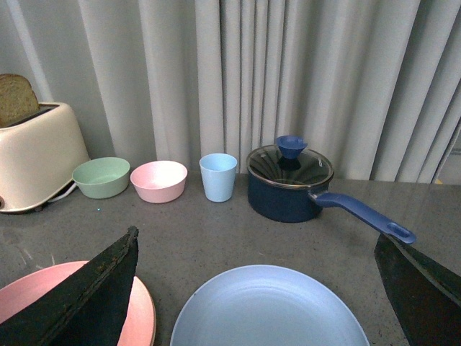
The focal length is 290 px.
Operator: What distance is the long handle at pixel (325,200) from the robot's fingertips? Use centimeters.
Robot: 40.5 centimeters
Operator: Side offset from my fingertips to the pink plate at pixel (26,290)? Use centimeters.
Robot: left by 27.9 centimeters
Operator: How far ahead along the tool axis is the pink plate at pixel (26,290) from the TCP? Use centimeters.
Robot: 17.3 centimeters
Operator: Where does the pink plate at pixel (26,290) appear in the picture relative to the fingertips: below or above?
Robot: below
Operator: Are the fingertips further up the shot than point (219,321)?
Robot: yes
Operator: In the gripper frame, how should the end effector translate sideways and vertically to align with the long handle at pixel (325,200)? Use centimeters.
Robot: right by 14.9 centimeters; down by 20.2 centimeters
